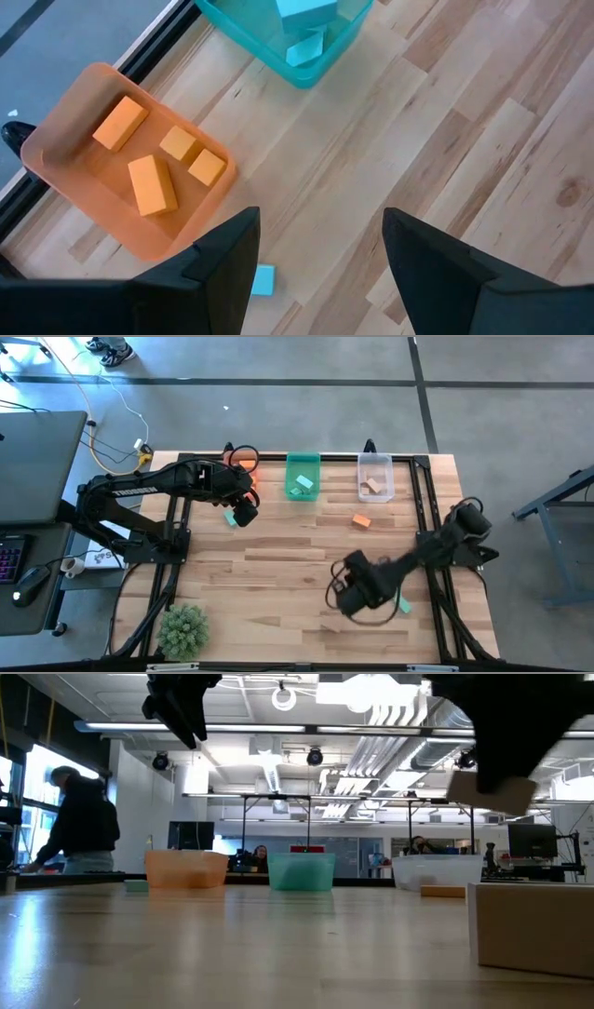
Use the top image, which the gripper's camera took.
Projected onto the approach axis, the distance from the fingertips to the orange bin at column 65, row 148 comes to 8.8 in.
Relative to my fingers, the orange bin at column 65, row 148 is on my left.
